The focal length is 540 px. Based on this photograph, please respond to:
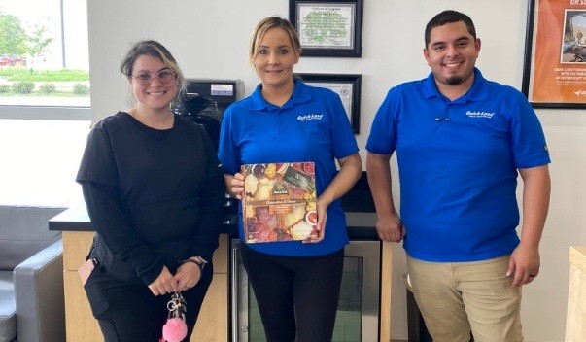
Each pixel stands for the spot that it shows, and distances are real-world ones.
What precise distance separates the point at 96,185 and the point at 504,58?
190cm

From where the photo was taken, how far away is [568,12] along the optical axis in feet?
8.04

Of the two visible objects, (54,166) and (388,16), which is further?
(54,166)

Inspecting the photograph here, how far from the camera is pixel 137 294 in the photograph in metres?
1.58

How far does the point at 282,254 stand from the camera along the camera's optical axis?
1658 millimetres

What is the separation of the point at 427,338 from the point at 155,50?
1746mm

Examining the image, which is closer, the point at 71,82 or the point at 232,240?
the point at 232,240

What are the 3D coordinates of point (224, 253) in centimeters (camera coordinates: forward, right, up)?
(207, -26, -31)

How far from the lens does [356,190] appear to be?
99.9 inches

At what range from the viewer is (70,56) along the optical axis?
2.86 meters

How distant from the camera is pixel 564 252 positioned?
2.64 m

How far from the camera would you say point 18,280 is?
2174 millimetres

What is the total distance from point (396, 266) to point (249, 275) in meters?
1.14

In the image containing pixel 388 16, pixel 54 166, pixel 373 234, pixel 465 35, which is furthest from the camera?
pixel 54 166

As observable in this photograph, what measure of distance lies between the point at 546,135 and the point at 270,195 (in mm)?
1572

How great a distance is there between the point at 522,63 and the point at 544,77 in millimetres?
120

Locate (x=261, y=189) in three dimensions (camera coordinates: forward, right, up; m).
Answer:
(1.64, -0.09, -0.06)

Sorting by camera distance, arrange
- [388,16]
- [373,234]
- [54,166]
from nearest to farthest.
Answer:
1. [373,234]
2. [388,16]
3. [54,166]

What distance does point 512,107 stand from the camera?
5.37 ft

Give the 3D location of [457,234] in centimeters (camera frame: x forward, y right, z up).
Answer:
(167, 50, -19)

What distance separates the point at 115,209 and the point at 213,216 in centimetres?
30

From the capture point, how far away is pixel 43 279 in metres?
2.19
